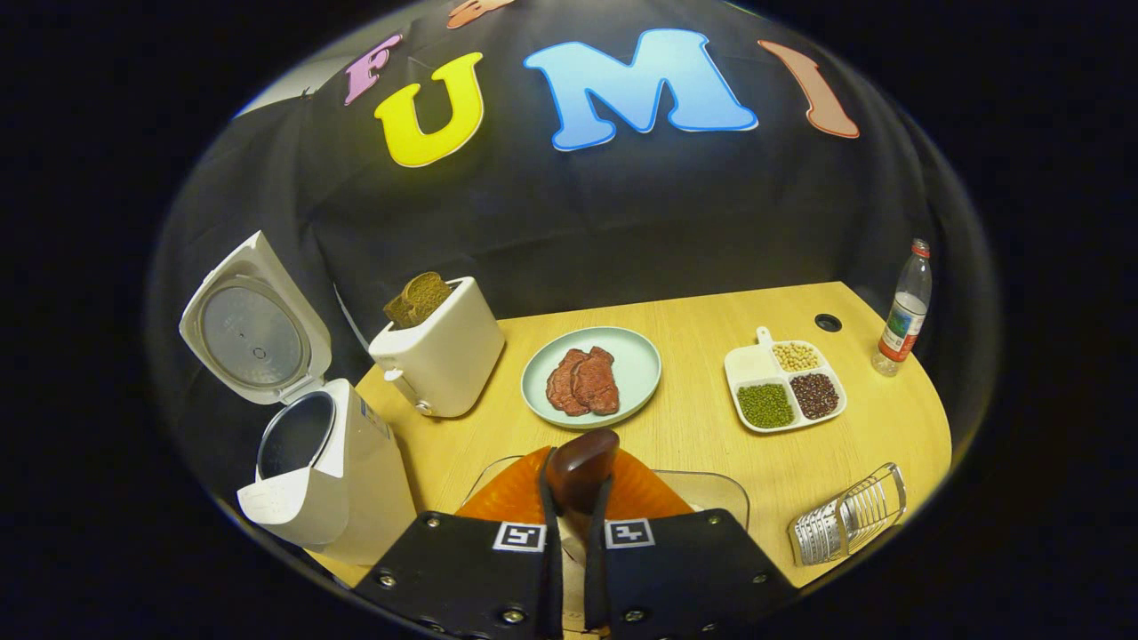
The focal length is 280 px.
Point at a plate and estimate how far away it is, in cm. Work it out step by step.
Pixel: (634, 352)
Endpoints: (522, 393), (661, 362)
Apparent span = √((661 - 522)² + (393 - 362)²) = 142 px
True span ≈ 21.1 cm
Depth = focal length · true span / apparent span = 280 · 21.1 / 142 = 41.6 cm
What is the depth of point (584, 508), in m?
0.09
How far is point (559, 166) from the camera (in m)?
0.40
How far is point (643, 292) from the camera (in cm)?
52.2
